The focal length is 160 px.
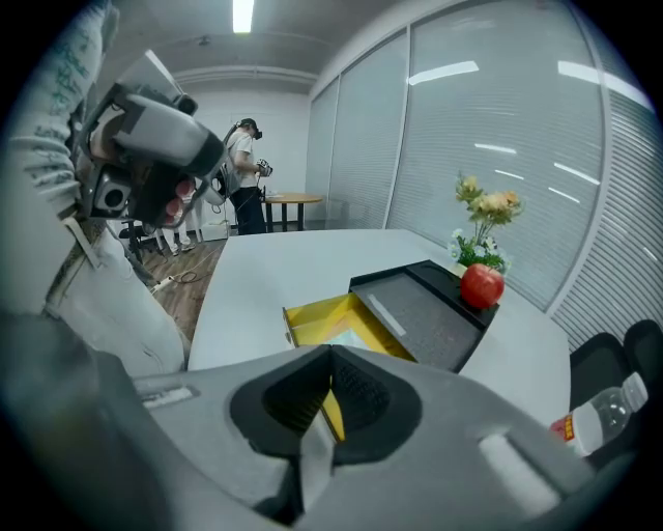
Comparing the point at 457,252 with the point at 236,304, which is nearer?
the point at 236,304

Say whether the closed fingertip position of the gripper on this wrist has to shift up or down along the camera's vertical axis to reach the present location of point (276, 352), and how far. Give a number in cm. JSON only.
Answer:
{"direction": "down", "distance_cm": 7.4}

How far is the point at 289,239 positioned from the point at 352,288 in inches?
16.41

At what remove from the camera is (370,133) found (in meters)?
1.13

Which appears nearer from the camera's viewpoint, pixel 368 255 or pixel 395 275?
pixel 395 275

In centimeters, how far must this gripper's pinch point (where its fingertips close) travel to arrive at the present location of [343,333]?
15.8

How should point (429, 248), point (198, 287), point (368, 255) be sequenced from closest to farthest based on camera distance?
point (368, 255) < point (429, 248) < point (198, 287)

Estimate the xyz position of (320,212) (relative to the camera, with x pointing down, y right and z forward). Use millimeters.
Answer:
(-869, -181, 2371)

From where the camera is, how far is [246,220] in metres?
1.27

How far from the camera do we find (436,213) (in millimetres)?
789

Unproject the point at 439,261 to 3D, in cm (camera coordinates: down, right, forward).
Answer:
(-2.4, 44.9, 57.9)

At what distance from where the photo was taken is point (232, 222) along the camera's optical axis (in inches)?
103.39

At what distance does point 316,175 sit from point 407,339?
8.858 feet

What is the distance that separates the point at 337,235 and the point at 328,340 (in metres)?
0.52

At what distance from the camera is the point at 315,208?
2.56 metres

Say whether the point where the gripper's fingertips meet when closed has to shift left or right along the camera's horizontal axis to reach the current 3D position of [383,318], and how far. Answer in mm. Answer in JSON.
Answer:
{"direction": "right", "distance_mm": 82}

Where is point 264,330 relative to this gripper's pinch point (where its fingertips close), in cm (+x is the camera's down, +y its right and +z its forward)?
(5.3, -10.7, 13.7)

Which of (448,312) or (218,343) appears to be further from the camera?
(448,312)

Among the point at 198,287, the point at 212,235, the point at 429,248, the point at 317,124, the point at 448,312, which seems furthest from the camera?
the point at 212,235

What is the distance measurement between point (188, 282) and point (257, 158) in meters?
2.43

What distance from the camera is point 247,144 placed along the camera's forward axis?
957mm

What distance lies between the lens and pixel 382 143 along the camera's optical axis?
1035 millimetres

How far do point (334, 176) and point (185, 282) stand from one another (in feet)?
7.12

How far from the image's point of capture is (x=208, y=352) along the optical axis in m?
0.19

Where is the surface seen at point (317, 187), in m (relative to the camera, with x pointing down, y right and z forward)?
(-1.300, -0.238, 2.366)

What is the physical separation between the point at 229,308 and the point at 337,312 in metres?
0.21

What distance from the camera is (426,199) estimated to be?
834 millimetres
